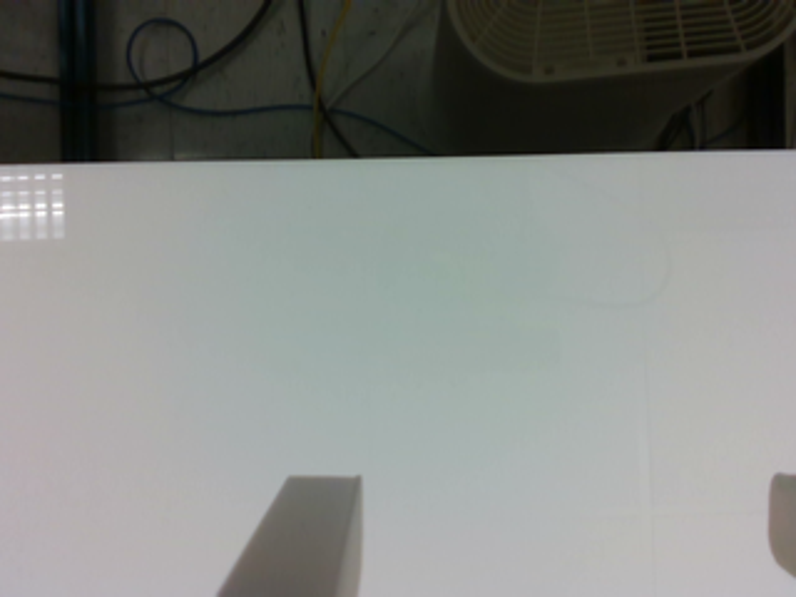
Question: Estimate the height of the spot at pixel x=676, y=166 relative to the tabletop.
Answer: The spot at pixel x=676, y=166 is 0.0 centimetres above the tabletop.

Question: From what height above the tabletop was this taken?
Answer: The camera is 32.7 centimetres above the tabletop.

